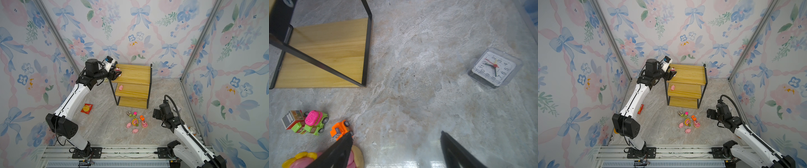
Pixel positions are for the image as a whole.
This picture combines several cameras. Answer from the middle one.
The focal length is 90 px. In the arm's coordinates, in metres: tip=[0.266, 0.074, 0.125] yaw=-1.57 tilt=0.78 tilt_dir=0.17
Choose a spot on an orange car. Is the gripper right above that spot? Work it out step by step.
Orange car: at (340, 129)
Going straight down, the gripper lands at: (404, 125)
Gap right in the image ≈ -0.131 m
Gap up in the image ≈ -0.007 m
Image right, in the arm's axes = (cos(yaw), sin(yaw)) = (cos(-1.57), sin(-1.57)) = (0.001, -1.000)
Image up, in the arm's axes = (-sin(yaw), cos(yaw)) = (1.000, 0.001)
Move = gap right * image right + gap up * image up = -0.131 * (0.001, -1.000) + (-0.007) * (1.000, 0.001) = (-0.007, 0.131) m
Target = tip + move = (0.266, 0.074) + (-0.007, 0.131) = (0.259, 0.205) m
Distance to move = sqrt((-0.007)^2 + 0.131^2) = 0.131 m
Lined up (within 0.02 m)? 0.131 >= 0.02, so no
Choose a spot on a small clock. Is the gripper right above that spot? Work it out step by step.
Small clock: at (494, 68)
Going straight down, the gripper lands at: (404, 125)
Gap right in the image ≈ 0.177 m
Gap up in the image ≈ 0.099 m
Image right, in the arm's axes = (cos(yaw), sin(yaw)) = (cos(-1.57), sin(-1.57)) = (0.001, -1.000)
Image up, in the arm's axes = (-sin(yaw), cos(yaw)) = (1.000, 0.001)
Move = gap right * image right + gap up * image up = 0.177 * (0.001, -1.000) + 0.099 * (1.000, 0.001) = (0.099, -0.177) m
Target = tip + move = (0.266, 0.074) + (0.099, -0.177) = (0.365, -0.103) m
Distance to move = sqrt(0.099^2 + (-0.177)^2) = 0.203 m
Lined up (within 0.02 m)? 0.203 >= 0.02, so no
